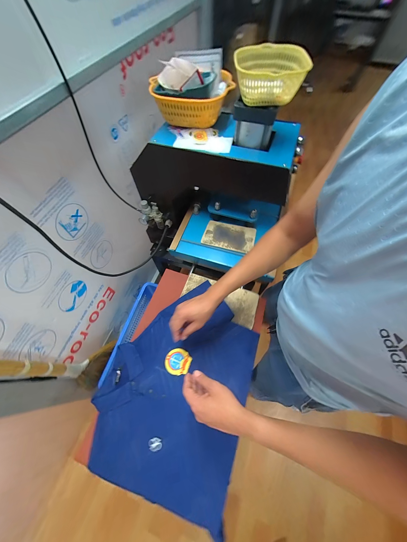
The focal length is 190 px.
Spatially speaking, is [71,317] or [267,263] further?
[71,317]

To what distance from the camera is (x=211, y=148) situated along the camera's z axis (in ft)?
1.857

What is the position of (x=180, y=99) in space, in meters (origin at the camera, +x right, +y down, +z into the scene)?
(-0.063, -0.466, 0.523)

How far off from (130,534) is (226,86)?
1.922 metres

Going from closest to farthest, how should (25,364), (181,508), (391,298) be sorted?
(391,298)
(181,508)
(25,364)

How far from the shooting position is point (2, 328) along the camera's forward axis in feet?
1.800

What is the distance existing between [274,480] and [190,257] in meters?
1.309

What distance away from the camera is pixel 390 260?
0.204m

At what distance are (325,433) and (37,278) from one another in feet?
2.693

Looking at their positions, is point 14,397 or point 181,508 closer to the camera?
point 181,508

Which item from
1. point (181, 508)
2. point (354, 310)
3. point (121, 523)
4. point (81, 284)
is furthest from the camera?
point (121, 523)

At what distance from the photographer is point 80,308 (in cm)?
83.0

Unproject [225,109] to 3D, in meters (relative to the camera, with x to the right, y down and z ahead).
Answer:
(0.069, -0.513, 0.609)

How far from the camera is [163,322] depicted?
662 millimetres

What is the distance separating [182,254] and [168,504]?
0.695m

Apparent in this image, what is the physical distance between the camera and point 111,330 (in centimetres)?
111.4

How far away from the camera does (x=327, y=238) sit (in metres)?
0.287

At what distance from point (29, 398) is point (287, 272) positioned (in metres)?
0.933

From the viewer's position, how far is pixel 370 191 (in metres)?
0.222

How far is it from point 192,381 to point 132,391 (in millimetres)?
235

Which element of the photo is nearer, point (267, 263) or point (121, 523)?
point (267, 263)

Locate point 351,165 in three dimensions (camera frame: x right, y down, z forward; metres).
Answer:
(0.194, -0.139, 0.252)

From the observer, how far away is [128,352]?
1.989 ft
